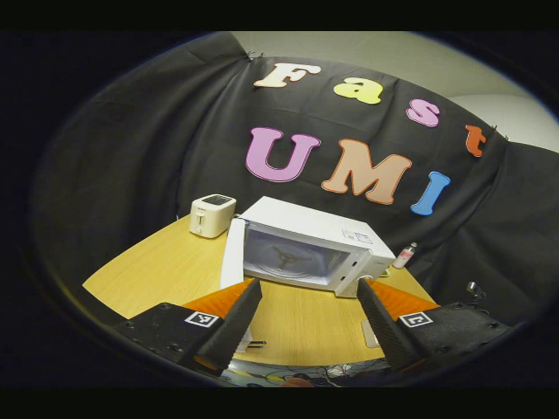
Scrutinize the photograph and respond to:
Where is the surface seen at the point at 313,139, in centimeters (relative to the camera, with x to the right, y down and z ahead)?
(14.2, -35.9, 77.2)

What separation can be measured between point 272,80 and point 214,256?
875 mm

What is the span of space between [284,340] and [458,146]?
1.157m

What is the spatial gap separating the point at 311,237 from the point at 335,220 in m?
0.226

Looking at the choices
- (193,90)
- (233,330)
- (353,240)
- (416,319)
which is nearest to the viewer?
(416,319)

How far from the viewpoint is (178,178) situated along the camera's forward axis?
900mm

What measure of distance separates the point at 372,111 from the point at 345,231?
0.658 meters

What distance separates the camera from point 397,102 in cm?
61.6

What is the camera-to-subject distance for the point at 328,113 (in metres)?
0.714

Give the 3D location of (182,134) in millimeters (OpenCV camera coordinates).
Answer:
(-496, -415, 762)

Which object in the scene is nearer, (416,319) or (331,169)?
(416,319)

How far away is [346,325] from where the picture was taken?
40.2cm

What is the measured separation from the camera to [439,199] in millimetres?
658

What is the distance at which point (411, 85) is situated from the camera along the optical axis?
0.556 metres

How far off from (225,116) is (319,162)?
1.694 feet

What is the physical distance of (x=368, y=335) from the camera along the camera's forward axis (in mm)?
335

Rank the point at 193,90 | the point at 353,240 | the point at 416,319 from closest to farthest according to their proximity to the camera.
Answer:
the point at 416,319, the point at 353,240, the point at 193,90

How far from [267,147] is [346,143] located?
1.171ft

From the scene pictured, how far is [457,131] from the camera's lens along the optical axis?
0.537 meters

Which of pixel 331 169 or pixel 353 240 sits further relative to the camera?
pixel 331 169

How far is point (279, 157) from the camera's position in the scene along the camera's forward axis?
32.34 inches

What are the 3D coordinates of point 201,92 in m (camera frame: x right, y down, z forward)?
(-0.413, -0.637, 0.682)
